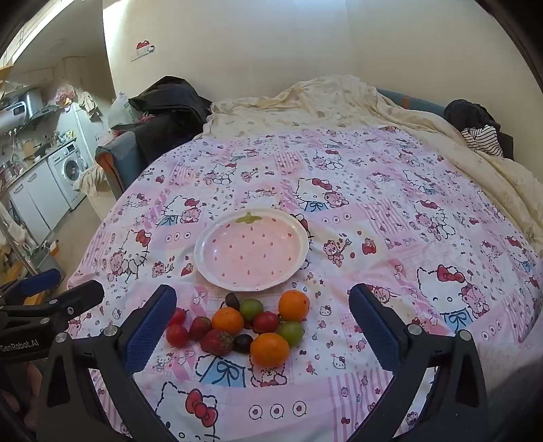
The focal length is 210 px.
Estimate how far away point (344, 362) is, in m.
0.190
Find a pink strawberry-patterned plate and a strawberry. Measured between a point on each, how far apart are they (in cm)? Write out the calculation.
Pink strawberry-patterned plate: at (251, 251), depth: about 38.2 cm
Strawberry: at (217, 342), depth: about 21.2 cm
Offset in the image plane: about 9.5 cm
Depth offset = 38.2 - 21.2 = 17.0 cm
Straight-line distance = sqrt(offset in the image plane^2 + depth offset^2) = sqrt(9.5^2 + 17.0^2) = 19.5 cm
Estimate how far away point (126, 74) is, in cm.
110.0
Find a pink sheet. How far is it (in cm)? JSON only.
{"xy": [391, 218], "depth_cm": 35.8}
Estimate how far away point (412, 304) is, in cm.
21.2
